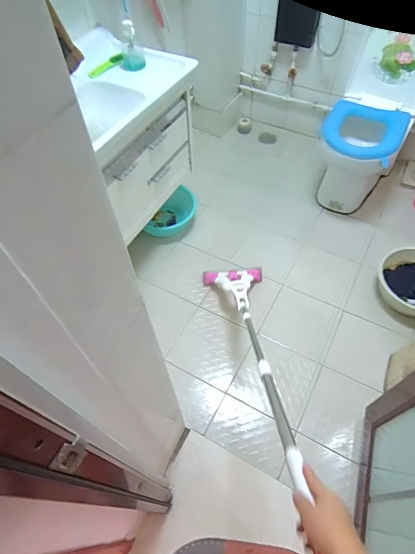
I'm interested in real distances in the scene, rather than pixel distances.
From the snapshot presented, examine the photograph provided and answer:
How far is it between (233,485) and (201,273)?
881mm

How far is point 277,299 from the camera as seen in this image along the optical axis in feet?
5.04

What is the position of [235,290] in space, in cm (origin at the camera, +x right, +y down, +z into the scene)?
(10.8, 5.1, 137.6)

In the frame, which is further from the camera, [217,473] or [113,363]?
[217,473]

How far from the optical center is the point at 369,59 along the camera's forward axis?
159.3cm

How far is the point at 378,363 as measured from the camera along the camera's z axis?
1382 mm

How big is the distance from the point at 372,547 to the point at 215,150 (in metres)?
2.09

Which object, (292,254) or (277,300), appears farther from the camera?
(292,254)

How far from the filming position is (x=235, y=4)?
70.69 inches

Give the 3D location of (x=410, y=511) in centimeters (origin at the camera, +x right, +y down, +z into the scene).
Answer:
(53.7, 62.0, 93.4)

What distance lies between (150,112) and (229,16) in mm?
1076

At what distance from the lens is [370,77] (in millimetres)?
1628

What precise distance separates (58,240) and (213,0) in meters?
1.94

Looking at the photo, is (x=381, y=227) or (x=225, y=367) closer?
(x=225, y=367)

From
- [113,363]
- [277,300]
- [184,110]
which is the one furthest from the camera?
[277,300]

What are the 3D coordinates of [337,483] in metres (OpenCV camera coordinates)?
(0.428, 0.680, 1.164)

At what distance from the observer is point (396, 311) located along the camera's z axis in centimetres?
146.4

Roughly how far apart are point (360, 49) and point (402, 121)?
0.40m

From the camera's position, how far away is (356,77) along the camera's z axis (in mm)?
1664

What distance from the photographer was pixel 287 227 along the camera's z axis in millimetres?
1811

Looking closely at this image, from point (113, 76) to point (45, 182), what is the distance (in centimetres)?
120.7

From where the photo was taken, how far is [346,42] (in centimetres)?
174.0

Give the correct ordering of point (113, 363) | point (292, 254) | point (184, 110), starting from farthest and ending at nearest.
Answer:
point (292, 254)
point (184, 110)
point (113, 363)
